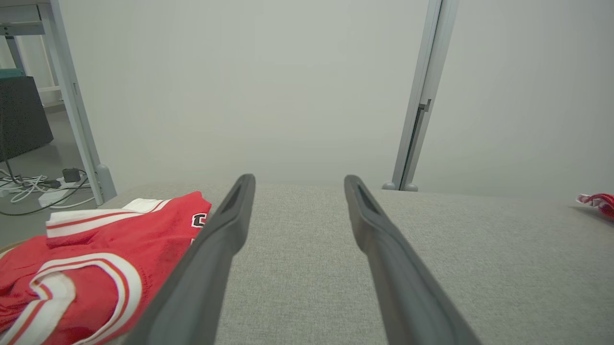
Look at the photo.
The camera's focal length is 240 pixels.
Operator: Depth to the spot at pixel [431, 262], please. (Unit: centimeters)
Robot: 27.1
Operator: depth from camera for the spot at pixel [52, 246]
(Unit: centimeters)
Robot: 23.0
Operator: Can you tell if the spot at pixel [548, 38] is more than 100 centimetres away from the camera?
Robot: nope
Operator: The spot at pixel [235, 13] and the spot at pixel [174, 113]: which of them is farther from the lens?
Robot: spot at pixel [174, 113]
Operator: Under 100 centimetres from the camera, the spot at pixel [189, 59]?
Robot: yep
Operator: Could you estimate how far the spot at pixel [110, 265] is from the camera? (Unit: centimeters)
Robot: 20.5
